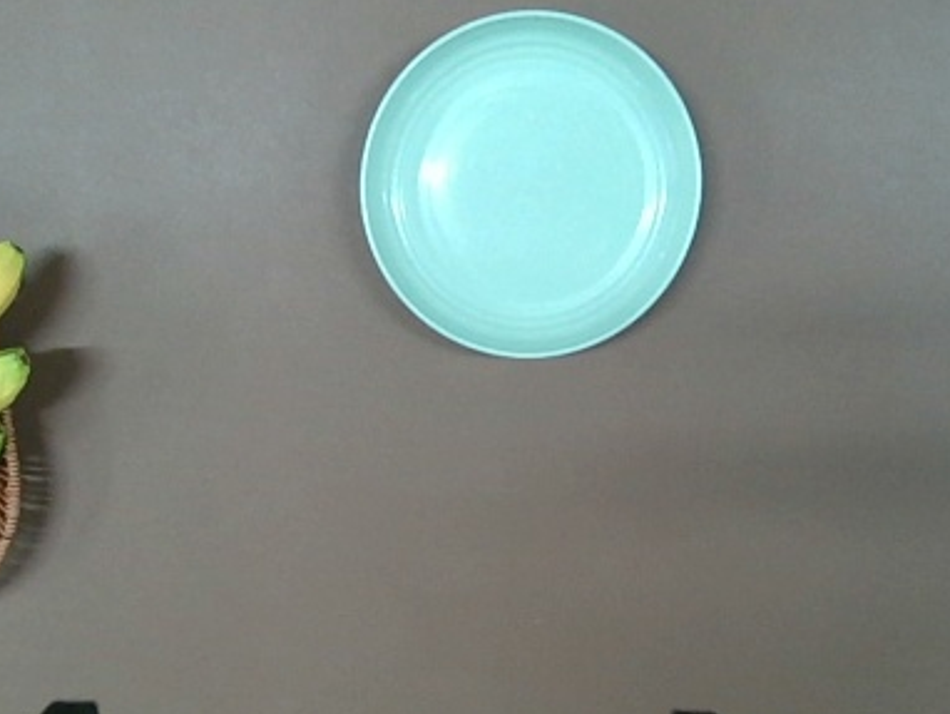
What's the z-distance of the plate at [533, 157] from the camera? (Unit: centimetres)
57.5

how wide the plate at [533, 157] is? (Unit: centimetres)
20.0

